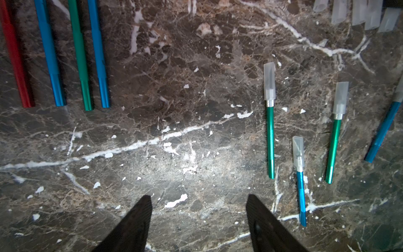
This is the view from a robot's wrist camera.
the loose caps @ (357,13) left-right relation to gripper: right
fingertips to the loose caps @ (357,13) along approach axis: 15.2cm
